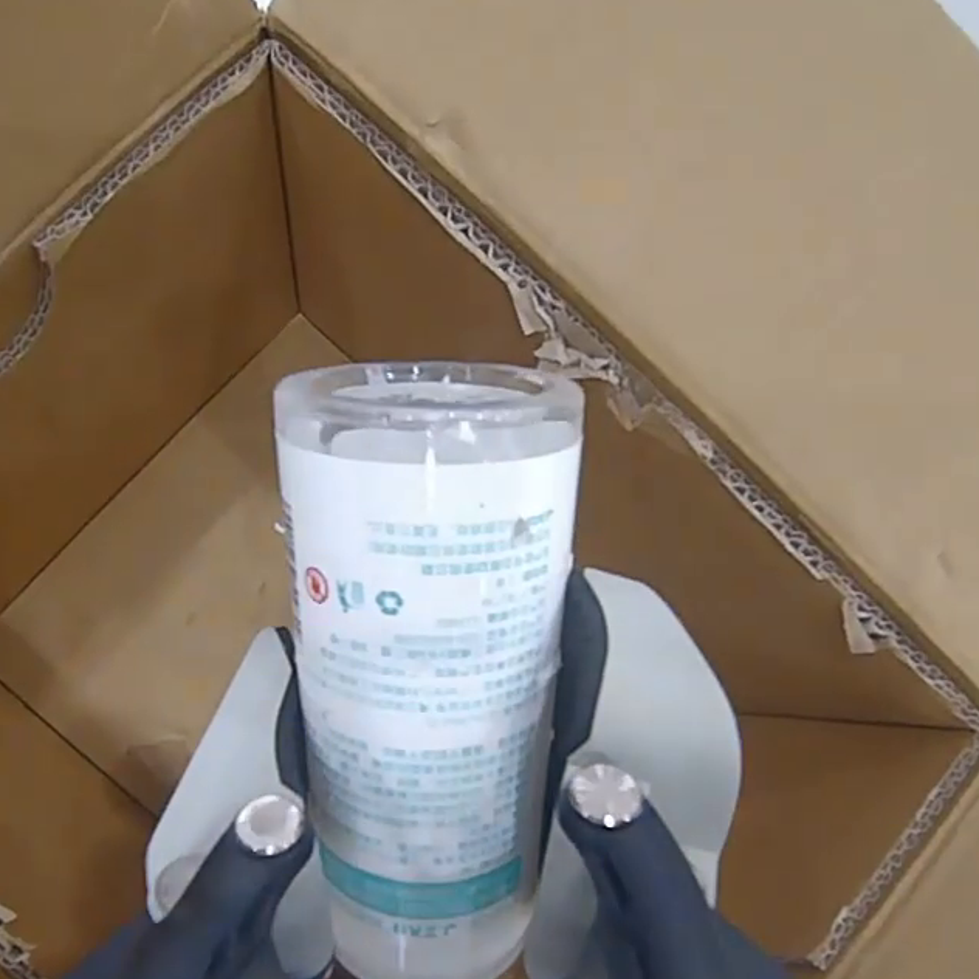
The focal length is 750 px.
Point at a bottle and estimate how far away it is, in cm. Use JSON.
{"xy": [428, 484], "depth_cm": 8.9}
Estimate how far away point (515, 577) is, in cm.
9.7
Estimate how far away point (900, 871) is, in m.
0.221
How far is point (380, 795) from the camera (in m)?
0.106
